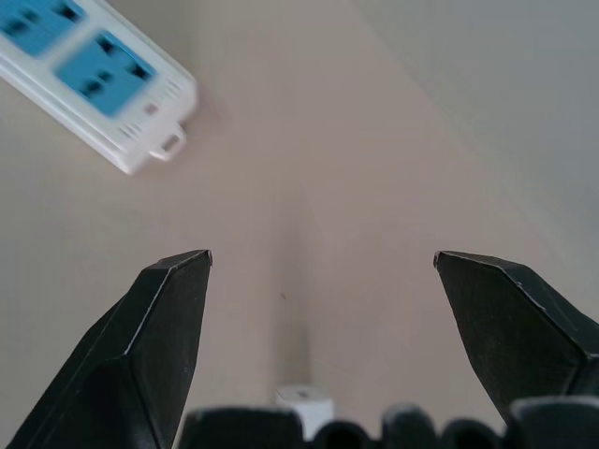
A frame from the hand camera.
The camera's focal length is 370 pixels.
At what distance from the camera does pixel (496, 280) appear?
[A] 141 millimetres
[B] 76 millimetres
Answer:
[B] 76 millimetres
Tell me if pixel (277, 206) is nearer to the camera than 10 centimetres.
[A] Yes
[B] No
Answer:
[B] No
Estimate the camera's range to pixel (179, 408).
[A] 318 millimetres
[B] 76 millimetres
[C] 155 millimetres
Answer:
[B] 76 millimetres
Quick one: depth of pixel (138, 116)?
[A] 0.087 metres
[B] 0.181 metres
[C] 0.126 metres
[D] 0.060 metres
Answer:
[B] 0.181 metres
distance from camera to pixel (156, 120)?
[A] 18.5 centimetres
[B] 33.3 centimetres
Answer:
[A] 18.5 centimetres
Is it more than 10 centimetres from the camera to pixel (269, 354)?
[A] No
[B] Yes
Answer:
[B] Yes
